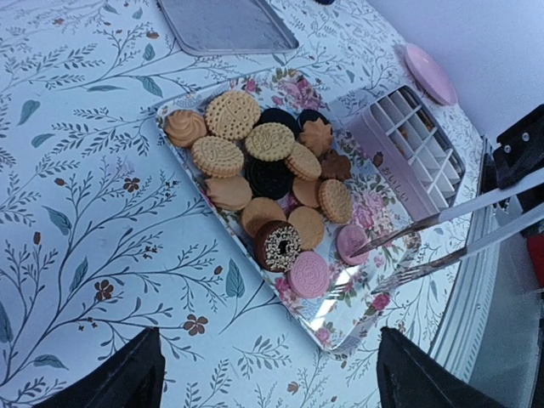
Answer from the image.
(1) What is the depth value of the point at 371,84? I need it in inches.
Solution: 18.5
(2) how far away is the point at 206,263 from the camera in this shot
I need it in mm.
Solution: 230
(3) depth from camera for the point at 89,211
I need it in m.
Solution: 0.201
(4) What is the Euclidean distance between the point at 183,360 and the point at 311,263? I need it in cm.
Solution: 14.2
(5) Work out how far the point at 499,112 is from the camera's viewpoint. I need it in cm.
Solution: 65.9
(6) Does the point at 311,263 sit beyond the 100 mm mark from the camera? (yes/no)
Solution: Yes.
